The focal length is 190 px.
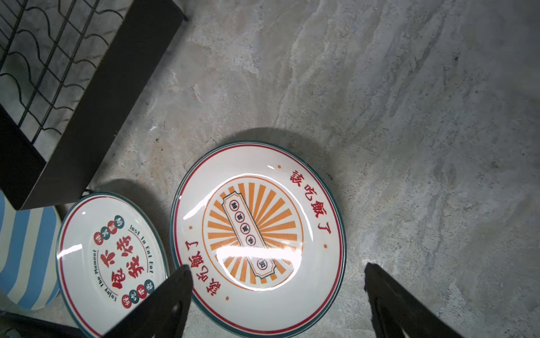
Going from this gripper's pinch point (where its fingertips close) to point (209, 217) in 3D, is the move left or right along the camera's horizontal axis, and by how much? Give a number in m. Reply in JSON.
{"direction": "left", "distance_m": 0.083}

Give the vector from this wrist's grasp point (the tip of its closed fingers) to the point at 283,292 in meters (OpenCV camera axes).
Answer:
(0.009, 0.081, 0.118)

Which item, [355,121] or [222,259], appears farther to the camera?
[222,259]

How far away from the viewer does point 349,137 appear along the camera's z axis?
206 millimetres

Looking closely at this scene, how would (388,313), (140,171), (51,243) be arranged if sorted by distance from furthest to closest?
(51,243), (140,171), (388,313)

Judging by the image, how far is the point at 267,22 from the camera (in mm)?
224

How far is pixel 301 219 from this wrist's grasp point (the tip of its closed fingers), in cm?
11.9

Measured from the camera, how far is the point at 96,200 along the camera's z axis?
26.5cm

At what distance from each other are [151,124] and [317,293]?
0.944ft

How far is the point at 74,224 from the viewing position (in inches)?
11.05

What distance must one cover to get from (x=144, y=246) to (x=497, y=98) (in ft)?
1.413

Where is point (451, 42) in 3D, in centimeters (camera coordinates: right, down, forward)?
(17.1, -11.3, 18.3)

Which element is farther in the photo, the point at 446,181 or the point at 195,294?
the point at 195,294

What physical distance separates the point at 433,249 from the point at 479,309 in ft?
0.209

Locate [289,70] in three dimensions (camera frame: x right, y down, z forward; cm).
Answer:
(1.7, -10.5, 22.0)

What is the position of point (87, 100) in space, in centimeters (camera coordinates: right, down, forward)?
(-19.5, -6.4, 19.6)

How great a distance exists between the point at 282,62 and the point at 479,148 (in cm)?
21.3

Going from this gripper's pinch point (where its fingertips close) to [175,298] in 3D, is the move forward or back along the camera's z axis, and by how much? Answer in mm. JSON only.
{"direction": "back", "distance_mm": 19}

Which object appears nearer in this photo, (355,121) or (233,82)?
(355,121)

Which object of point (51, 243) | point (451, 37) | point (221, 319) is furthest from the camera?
point (51, 243)

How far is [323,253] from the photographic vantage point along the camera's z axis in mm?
197

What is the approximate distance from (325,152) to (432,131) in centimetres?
10.5

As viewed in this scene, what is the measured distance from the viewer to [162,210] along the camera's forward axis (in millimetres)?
261

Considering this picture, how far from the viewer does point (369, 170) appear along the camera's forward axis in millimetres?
202

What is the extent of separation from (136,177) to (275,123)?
0.703 ft

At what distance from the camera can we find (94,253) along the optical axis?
0.946ft

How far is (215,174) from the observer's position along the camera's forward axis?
23.2 cm
